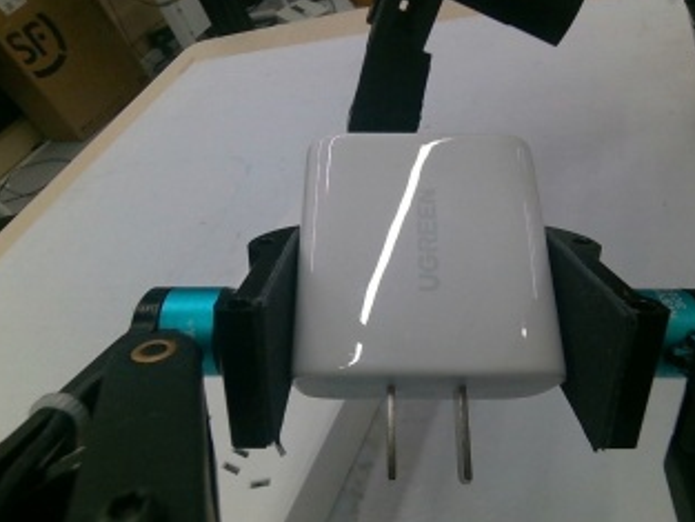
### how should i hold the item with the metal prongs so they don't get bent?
grip the body by its sides

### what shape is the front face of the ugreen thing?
it's roughly square with rounded corners.

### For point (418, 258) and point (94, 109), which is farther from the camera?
point (94, 109)

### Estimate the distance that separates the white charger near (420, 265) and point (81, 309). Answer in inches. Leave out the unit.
12.1

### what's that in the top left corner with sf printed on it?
it's a brown cardboard box.

